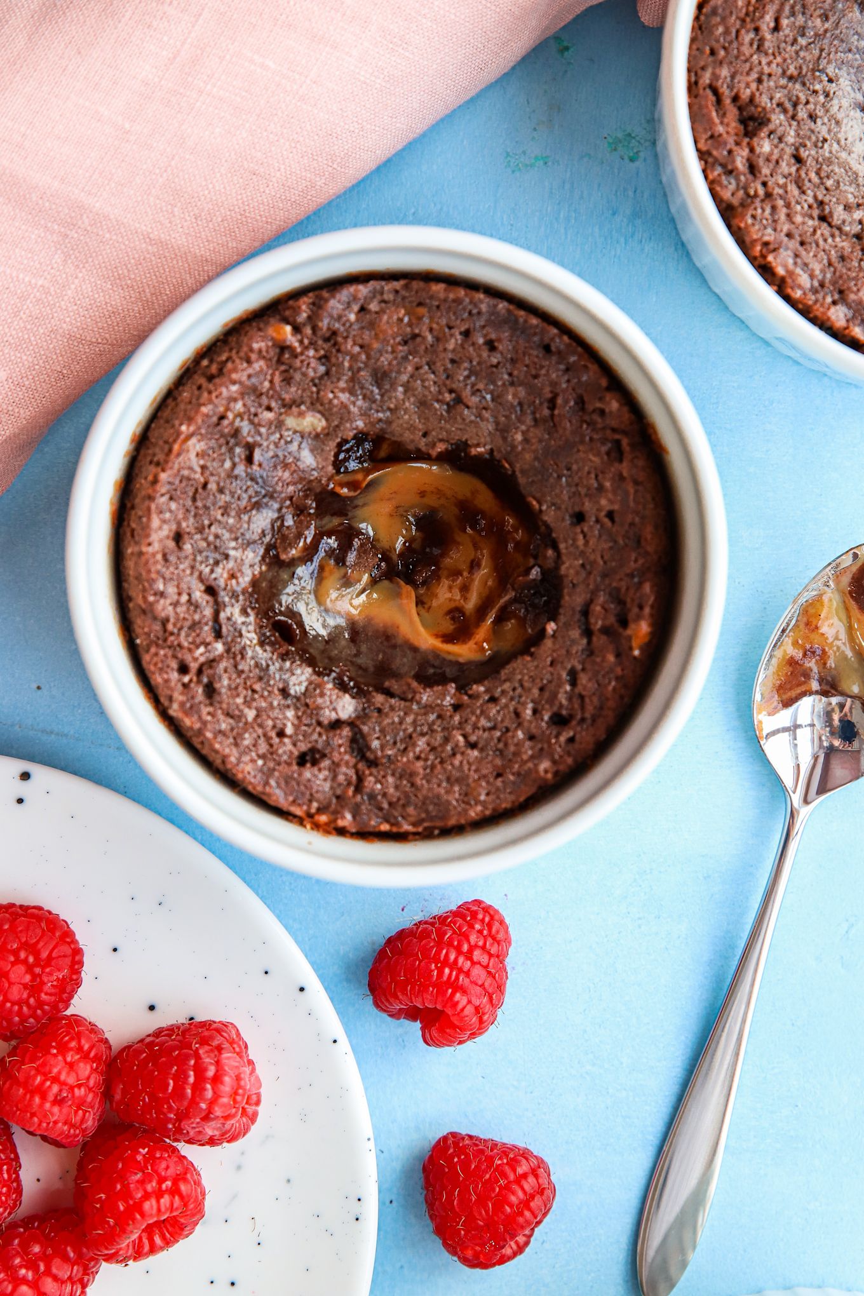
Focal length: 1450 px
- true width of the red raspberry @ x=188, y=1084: 18mm.
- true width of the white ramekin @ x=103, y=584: 90mm.
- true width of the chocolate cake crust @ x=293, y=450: 77mm.
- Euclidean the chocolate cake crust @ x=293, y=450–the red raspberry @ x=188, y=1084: 96mm.
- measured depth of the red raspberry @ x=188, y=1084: 217mm.
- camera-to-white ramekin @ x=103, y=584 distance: 197mm.
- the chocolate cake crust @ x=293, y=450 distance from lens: 201mm.
